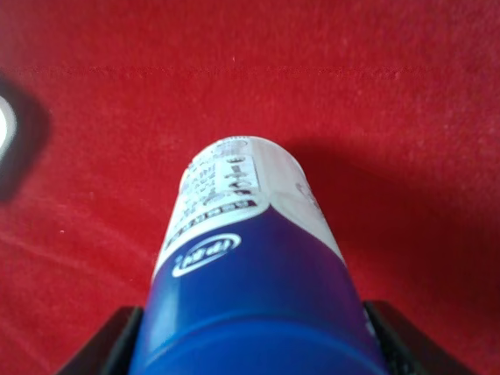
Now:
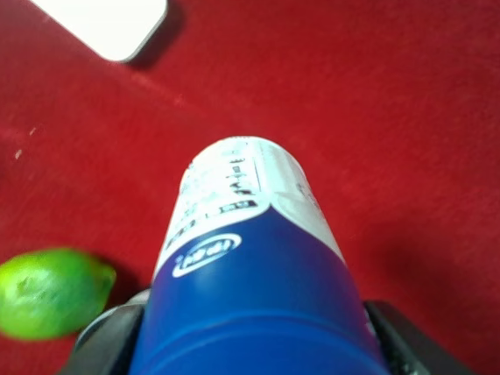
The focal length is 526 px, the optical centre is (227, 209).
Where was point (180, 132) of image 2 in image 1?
[68, 284]
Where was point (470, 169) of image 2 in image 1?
[482, 306]
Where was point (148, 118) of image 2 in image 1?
[19, 269]
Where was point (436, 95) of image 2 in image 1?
[429, 207]
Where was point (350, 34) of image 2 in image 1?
[295, 128]
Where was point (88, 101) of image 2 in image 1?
out of view
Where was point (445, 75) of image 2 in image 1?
[441, 178]
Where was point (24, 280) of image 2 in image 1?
out of view
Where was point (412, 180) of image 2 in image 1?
hidden
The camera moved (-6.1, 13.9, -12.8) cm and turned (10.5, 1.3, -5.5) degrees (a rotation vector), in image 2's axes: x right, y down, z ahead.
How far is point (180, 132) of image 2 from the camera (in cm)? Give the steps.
Match in image 1: (68, 284)
Lens distortion: small
Without the rotation = (68, 284) rotated by (-10.5, -1.3, 5.5) degrees = (36, 370)
Shift in y = 370 - 132 = 238 px
Pixels from centre = 370 - 209 = 161 px
Depth = (focal length · move down - pixels from centre · move ahead) / shift = (526 · 13.9 - 161 · (-12.8)) / 238 = (7311.4 - (-2060.8)) / 238 = 9372.2 / 238 = 39.4 cm
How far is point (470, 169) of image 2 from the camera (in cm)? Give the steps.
Match in image 1: (482, 306)
Lens distortion: small
Without the rotation = (482, 306) rotated by (-10.5, -1.3, 5.5) degrees = (466, 434)
Shift in y = 434 - 169 = 265 px
Pixels from centre = 434 - 209 = 225 px
Depth = (focal length · move down - pixels from centre · move ahead) / shift = (526 · 13.9 - 225 · (-12.8)) / 265 = (7311.4 - (-2880)) / 265 = 10191.4 / 265 = 38.5 cm
